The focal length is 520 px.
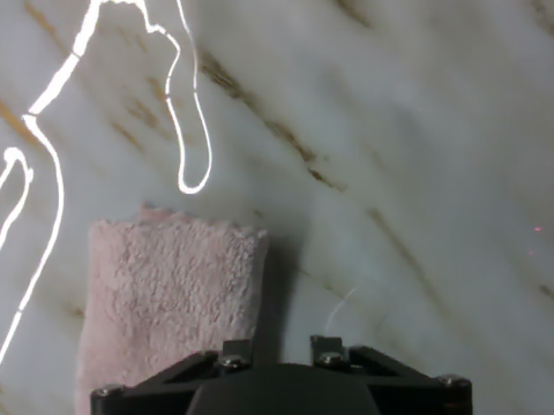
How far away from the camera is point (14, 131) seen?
14.33 inches

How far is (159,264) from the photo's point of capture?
12.07 inches

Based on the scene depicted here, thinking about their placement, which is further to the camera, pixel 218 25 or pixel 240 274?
pixel 218 25

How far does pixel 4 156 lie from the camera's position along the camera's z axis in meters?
0.364

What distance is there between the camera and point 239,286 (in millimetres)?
308

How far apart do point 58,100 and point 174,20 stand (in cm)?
9.7

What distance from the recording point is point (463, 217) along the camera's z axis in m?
0.330

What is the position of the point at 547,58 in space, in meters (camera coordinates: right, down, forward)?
(0.172, -0.095, 0.327)

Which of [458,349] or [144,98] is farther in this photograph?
[144,98]

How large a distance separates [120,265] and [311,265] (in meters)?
0.118

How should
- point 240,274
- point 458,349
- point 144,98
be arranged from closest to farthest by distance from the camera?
point 240,274, point 458,349, point 144,98

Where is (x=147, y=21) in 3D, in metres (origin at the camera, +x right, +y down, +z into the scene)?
(-0.088, -0.126, 0.356)

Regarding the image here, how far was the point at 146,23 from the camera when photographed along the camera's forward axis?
1.167ft

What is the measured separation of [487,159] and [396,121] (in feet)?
0.205

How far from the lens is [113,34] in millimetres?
358

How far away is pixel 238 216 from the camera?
13.62 inches

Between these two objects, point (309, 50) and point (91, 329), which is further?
point (309, 50)

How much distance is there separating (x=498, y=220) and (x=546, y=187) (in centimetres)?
3.6

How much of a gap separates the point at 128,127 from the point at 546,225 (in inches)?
10.98

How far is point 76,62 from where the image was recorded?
0.360m

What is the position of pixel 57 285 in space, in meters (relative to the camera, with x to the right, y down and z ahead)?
(-0.148, 0.053, 0.358)

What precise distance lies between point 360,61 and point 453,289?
0.159 meters

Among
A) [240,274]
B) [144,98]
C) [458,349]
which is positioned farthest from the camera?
[144,98]
